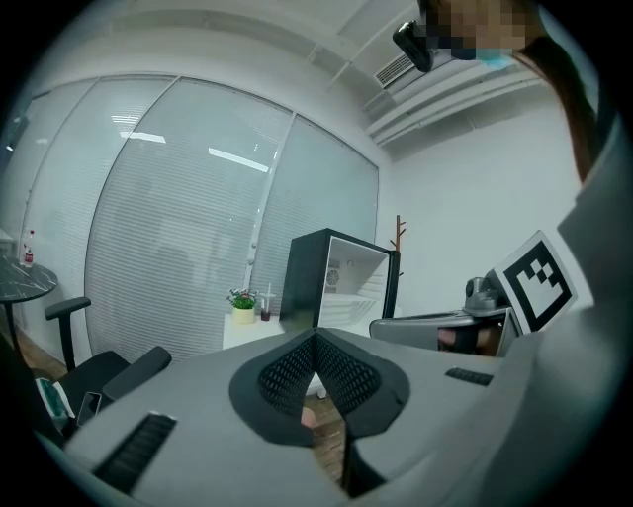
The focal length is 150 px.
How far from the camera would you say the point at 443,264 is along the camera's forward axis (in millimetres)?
1030

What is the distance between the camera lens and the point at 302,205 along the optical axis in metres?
1.037

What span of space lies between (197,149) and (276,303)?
111.2 cm

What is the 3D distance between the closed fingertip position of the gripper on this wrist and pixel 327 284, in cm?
66.6

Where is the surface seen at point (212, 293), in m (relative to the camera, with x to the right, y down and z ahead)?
(-0.585, 0.230, 0.729)

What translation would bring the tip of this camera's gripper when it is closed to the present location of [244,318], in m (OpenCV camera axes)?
(-0.371, 0.281, 0.575)

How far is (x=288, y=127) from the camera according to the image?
986mm

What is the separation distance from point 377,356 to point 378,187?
1777 millimetres

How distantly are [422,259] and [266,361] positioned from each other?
1506 mm

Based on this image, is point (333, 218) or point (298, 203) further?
point (333, 218)

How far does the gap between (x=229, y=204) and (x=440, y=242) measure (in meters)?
1.642

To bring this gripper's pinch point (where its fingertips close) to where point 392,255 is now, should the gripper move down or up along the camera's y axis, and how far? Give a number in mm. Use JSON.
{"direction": "up", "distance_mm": 38}

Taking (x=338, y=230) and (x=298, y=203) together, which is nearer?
(x=298, y=203)

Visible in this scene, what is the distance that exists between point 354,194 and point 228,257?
116.4 cm

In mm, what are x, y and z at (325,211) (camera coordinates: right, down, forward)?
(78, -325, 1139)

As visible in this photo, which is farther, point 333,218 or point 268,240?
point 333,218

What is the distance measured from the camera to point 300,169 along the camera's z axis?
1040mm

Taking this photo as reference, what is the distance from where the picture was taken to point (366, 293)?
0.772 meters

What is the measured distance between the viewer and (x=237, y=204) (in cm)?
81.6

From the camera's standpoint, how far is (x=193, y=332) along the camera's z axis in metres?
0.653

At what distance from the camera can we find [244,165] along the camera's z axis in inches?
32.75

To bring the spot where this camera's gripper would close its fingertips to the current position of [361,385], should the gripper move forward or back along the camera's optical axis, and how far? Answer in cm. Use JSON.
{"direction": "back", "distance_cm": 5.4}

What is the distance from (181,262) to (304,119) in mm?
1461

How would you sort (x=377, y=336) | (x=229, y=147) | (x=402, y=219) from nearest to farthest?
1. (x=377, y=336)
2. (x=229, y=147)
3. (x=402, y=219)

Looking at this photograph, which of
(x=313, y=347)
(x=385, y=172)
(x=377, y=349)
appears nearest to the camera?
(x=377, y=349)

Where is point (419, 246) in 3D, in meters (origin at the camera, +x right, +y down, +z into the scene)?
(0.979, -0.065, 1.242)

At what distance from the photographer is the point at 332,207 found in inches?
46.40
